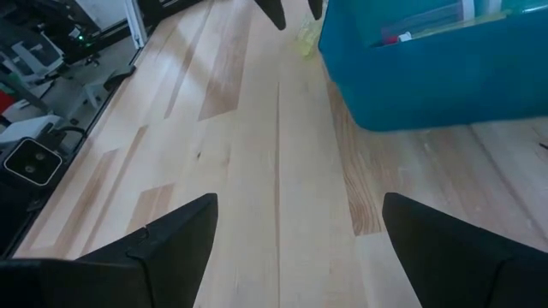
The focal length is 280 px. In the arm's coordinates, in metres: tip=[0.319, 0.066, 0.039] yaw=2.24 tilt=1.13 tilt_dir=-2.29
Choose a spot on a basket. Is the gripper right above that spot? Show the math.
Basket: at (428, 77)
Spot straight below the gripper: (332, 257)
Offset right in the image ≈ 0.071 m
Offset up in the image ≈ 0.067 m
Image right, in the arm's axes = (cos(yaw), sin(yaw)) = (cos(2.24), sin(2.24)) = (-0.620, 0.784)
Image up, in the arm's axes = (-sin(yaw), cos(yaw)) = (-0.784, -0.620)
Move = offset right * image right + offset up * image up = 0.071 * (-0.620, 0.784) + 0.067 * (-0.784, -0.620) = (-0.097, 0.014) m
New position = tip + move = (0.319, 0.066) + (-0.097, 0.014) = (0.222, 0.080) m
Length of the move = sqrt((-0.097)^2 + 0.014^2) = 0.098 m
Lined up (within 0.02 m)? 0.098 >= 0.02, so no
